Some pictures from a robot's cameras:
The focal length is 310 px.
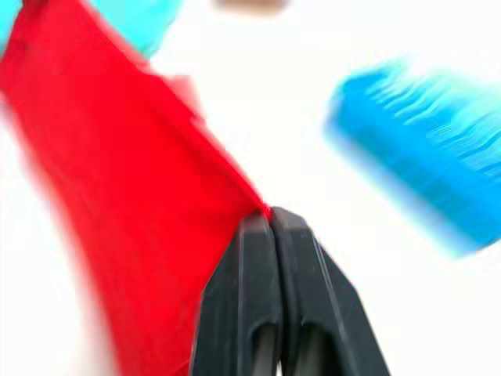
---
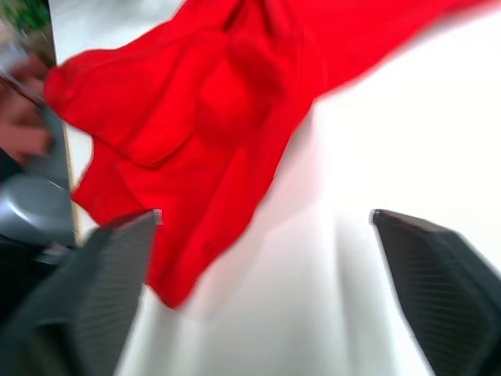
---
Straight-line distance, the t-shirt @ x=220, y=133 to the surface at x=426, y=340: 137 mm.
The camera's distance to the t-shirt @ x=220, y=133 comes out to 177 mm.
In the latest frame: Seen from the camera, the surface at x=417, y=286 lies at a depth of 77 mm.
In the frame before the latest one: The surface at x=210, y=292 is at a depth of 61 mm.
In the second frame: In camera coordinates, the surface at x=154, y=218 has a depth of 102 mm.
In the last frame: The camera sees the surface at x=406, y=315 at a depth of 82 mm.
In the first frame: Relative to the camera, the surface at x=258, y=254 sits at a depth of 68 mm.
